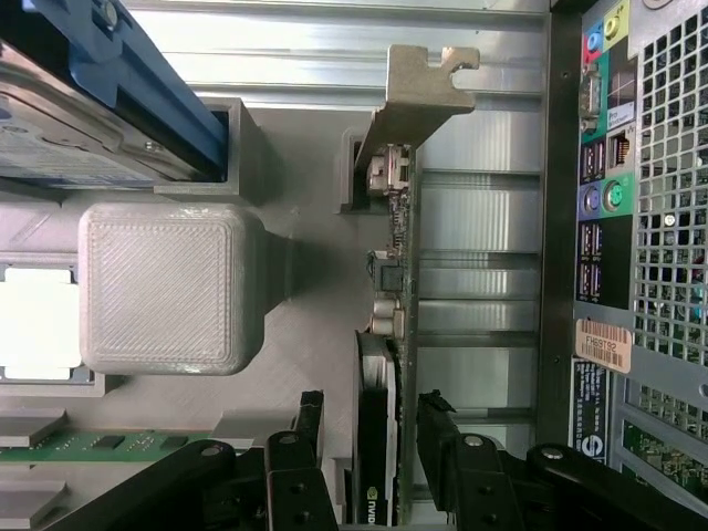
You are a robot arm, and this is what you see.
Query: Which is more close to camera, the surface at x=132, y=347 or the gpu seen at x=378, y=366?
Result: the surface at x=132, y=347
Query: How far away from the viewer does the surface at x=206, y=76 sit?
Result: approx. 21.2 cm
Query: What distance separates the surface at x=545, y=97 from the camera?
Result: approx. 20.2 cm
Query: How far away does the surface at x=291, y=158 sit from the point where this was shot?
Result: approx. 20.9 cm
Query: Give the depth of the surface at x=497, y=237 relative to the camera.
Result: approx. 21.9 cm
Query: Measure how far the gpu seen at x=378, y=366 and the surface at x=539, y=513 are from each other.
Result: approx. 6.1 cm
